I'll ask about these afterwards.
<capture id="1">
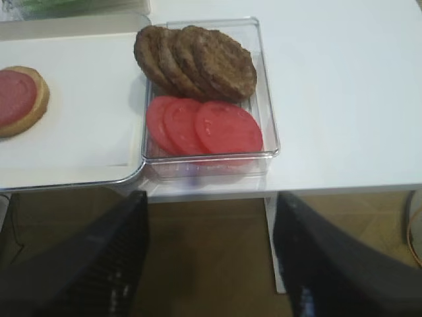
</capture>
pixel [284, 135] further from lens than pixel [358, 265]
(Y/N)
Y

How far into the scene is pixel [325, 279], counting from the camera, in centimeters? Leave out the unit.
7.4

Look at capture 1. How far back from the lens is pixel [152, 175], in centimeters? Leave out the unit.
33.7

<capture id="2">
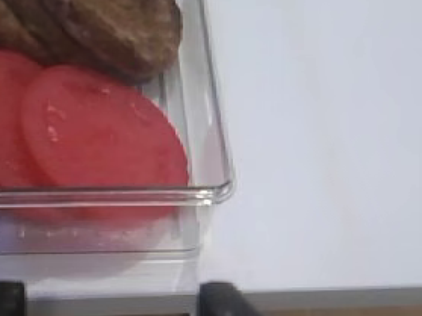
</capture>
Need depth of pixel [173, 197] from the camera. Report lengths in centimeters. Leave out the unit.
27.0

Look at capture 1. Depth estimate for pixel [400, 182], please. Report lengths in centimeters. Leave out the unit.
33.6

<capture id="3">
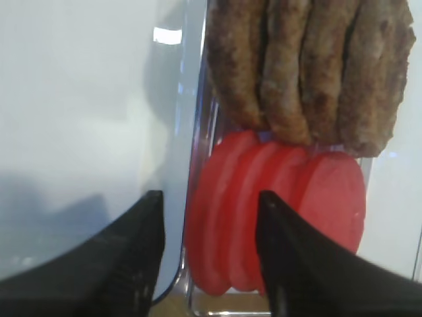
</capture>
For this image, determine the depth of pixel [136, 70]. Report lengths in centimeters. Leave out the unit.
17.8

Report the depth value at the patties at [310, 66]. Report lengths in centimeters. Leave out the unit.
13.3

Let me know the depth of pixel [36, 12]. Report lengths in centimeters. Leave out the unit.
16.4

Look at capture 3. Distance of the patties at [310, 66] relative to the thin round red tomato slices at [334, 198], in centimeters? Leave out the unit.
9.1

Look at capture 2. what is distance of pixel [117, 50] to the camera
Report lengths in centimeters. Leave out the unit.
32.3

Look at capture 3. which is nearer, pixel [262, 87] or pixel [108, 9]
pixel [262, 87]

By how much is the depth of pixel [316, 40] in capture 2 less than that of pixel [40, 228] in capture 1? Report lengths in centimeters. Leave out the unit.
72.9

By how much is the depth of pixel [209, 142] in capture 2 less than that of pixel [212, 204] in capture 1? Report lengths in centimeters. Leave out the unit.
81.2

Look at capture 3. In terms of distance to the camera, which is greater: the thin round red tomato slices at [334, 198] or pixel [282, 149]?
thin round red tomato slices at [334, 198]

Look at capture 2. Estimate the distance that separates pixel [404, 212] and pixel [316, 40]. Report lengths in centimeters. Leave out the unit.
11.2

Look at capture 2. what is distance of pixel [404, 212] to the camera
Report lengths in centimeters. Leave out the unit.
33.8

